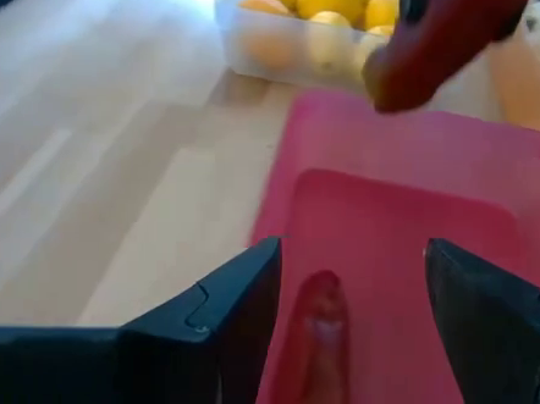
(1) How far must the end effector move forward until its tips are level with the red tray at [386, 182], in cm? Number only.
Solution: 19.3
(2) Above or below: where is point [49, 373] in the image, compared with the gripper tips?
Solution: below
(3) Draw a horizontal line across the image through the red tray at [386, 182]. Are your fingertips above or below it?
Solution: below
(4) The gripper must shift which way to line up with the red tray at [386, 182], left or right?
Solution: right
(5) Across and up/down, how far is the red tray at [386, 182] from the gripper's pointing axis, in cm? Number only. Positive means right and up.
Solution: [4.8, -4.5]
